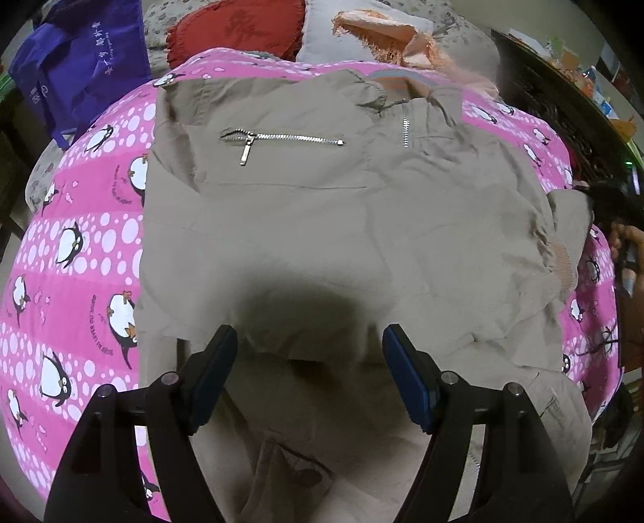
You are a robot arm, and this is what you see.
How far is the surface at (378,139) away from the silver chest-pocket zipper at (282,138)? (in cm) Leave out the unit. 8.4
